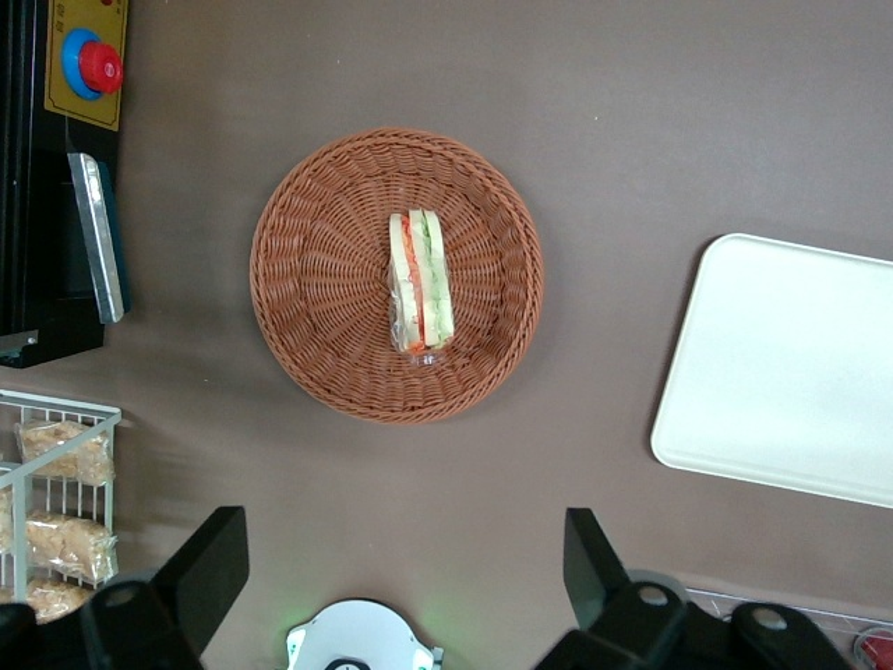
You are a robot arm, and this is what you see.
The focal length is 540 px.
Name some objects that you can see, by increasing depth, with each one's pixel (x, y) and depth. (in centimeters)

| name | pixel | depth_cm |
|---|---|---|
| black machine | [62, 268] | 50.4 |
| wrapped sandwich | [423, 323] | 51.1 |
| brown wicker basket | [320, 256] | 57.8 |
| white tray | [782, 371] | 58.6 |
| packaged bread | [91, 462] | 60.1 |
| packaged bread | [84, 549] | 61.4 |
| packaged bread | [50, 599] | 61.7 |
| white wire rack | [31, 492] | 64.5 |

